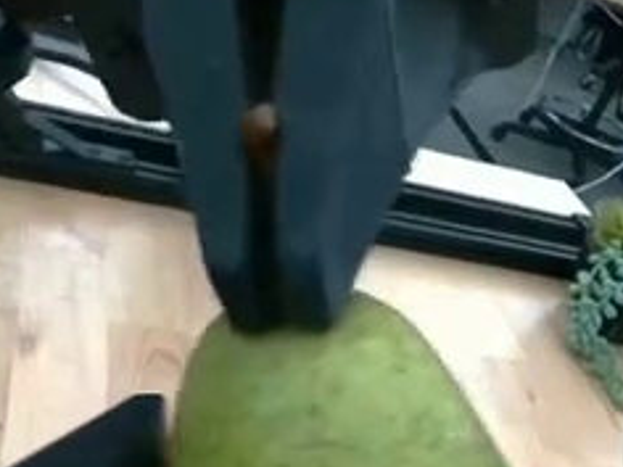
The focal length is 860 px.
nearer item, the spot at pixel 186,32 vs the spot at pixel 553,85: spot at pixel 186,32
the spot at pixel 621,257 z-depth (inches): 23.2
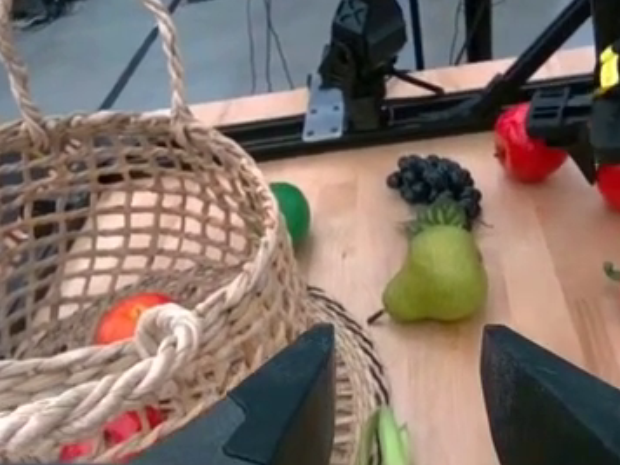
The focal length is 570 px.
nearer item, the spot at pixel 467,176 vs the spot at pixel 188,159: spot at pixel 188,159
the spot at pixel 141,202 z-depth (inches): 21.9
